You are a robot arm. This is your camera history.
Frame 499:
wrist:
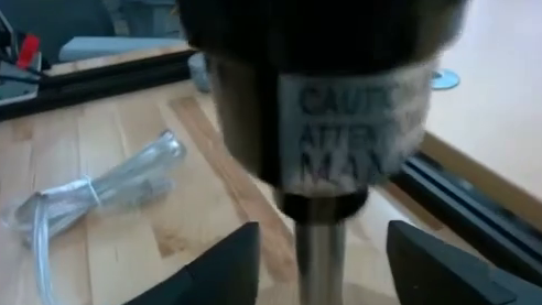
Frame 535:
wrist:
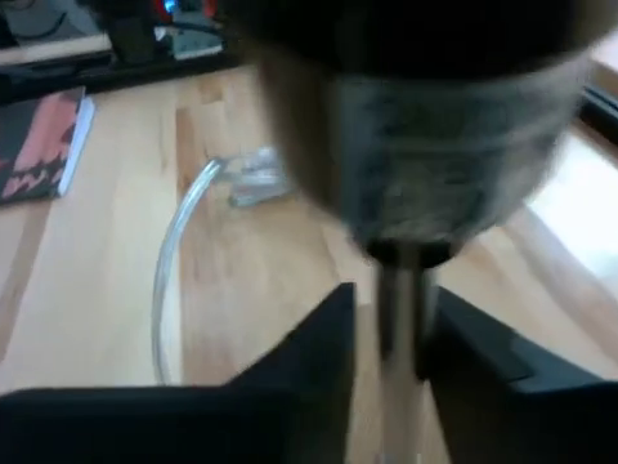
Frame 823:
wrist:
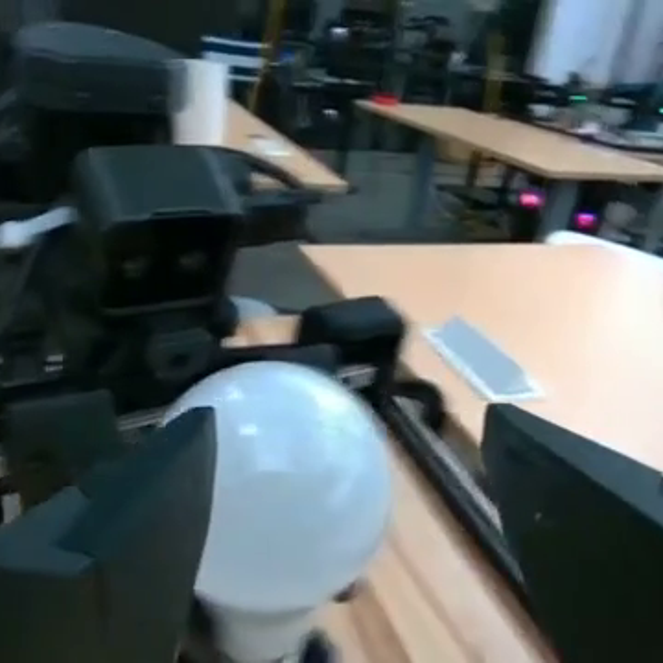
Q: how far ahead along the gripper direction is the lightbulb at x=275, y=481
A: 1.4 centimetres
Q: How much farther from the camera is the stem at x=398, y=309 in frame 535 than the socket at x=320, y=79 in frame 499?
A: 3.1 centimetres
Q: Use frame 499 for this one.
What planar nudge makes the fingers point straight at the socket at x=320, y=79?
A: left: 0.8 centimetres, up: 5.0 centimetres
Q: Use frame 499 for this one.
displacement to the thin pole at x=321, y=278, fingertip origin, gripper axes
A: left: 0.6 centimetres, down: 0.0 centimetres, back: 1.9 centimetres
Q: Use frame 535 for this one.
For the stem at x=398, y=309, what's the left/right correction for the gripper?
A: left: 0.3 centimetres
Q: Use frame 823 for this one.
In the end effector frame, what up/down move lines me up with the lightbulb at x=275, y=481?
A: down: 2.0 centimetres
